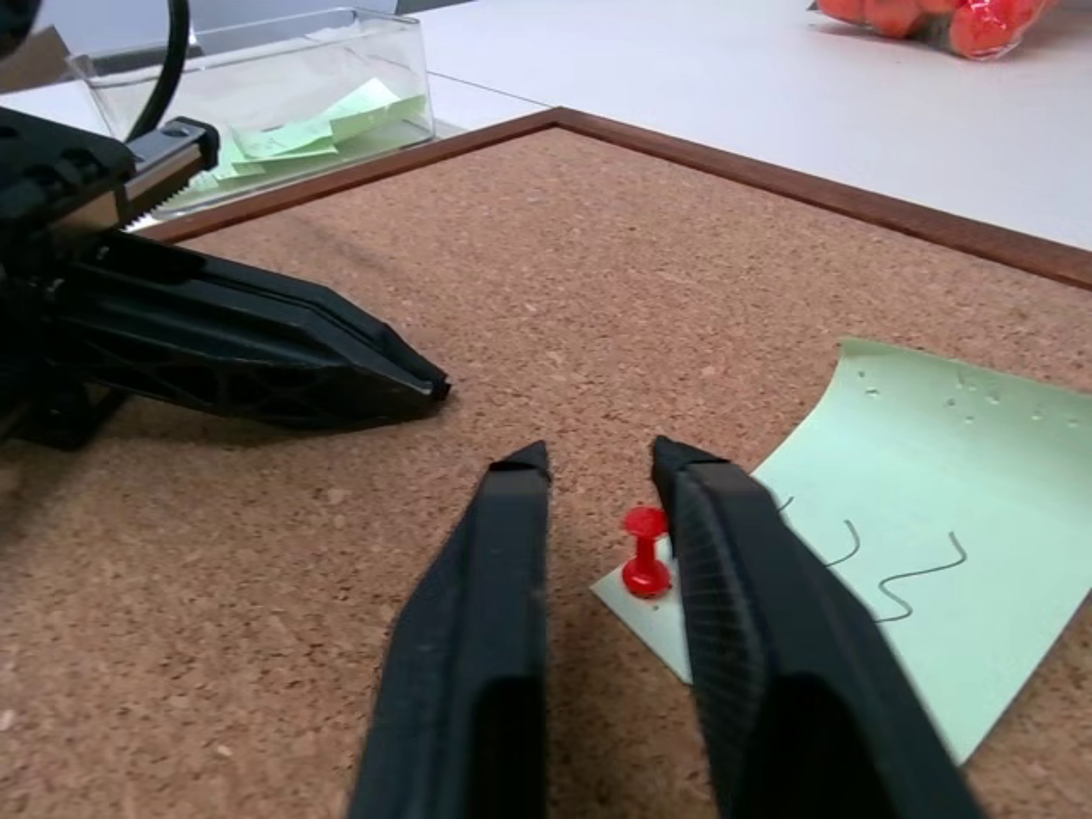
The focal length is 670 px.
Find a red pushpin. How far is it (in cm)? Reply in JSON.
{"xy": [647, 548], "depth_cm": 10.4}
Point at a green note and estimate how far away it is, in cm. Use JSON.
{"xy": [929, 514], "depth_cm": 11.5}
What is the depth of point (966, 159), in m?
0.26
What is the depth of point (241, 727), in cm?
9.5
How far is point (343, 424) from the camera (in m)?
0.14
